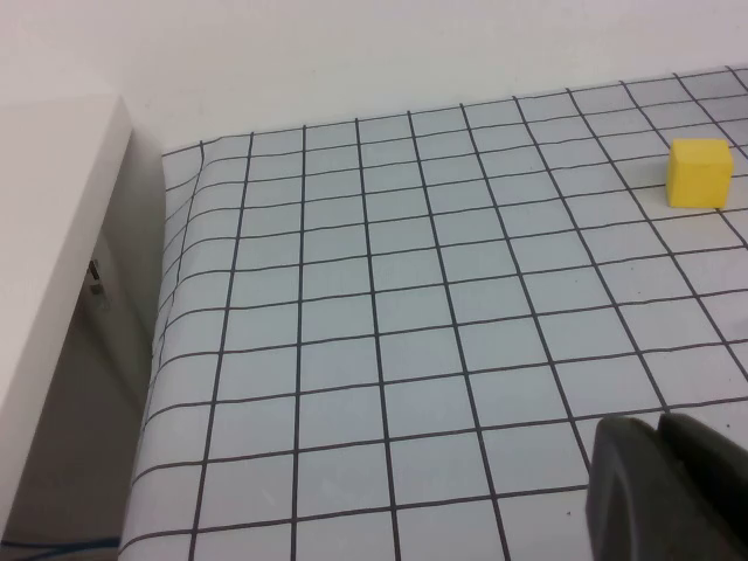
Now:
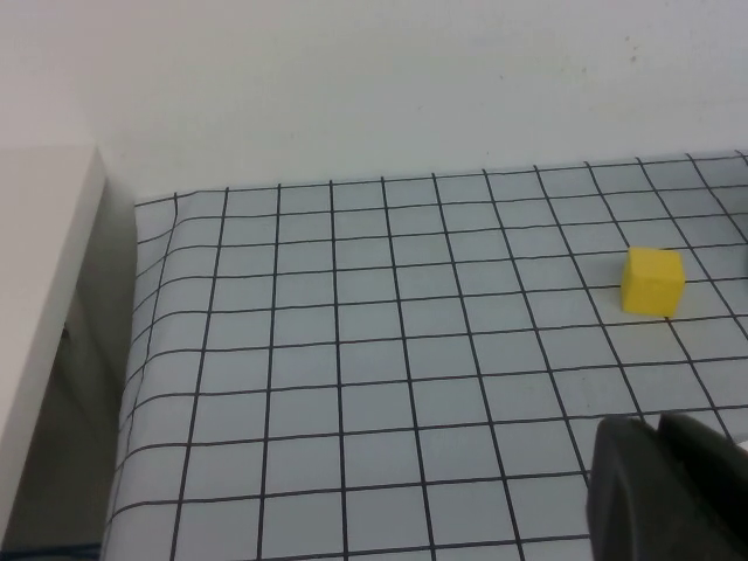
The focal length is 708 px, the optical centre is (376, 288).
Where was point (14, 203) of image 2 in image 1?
[41, 149]
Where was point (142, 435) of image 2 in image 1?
[174, 349]
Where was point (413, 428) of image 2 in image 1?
[452, 325]
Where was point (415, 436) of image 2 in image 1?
[455, 332]
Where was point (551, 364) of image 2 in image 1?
[595, 258]
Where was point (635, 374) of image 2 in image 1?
[687, 261]
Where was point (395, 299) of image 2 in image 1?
[427, 215]
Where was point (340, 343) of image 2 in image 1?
[373, 256]
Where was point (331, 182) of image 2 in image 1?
[357, 119]
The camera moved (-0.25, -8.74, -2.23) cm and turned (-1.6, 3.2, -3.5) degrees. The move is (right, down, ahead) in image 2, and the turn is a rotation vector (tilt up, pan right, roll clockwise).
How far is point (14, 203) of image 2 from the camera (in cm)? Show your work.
Match in image 1: (41, 149)
Lens distortion: small
With the camera's turn undone = (41, 149) rotated by (1.6, -3.2, 3.5) degrees = (-1, 102)
Shift in y = 102 - 203 = -101 px
Pixels from centre = 102 - 288 = -186 px
Depth = (focal length · move down - pixels from centre · move ahead) / shift = (708 · (-8.74) - (-186) · (-2.23)) / (-101) = (-6187.92 - 414.78) / (-101) = -6602.7 / (-101) = 65.4 cm
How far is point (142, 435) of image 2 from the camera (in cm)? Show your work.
Match in image 1: (174, 349)
Lens distortion: small
With the camera's turn undone = (174, 349) rotated by (1.6, -3.2, 3.5) degrees = (128, 316)
Shift in y = 316 - 435 = -119 px
Pixels from centre = 316 - 288 = 28 px
Depth = (focal length · move down - pixels from centre · move ahead) / shift = (708 · (-8.74) - 28 · (-2.23)) / (-119) = (-6187.92 - (-62.44)) / (-119) = -6125.48 / (-119) = 51.5 cm
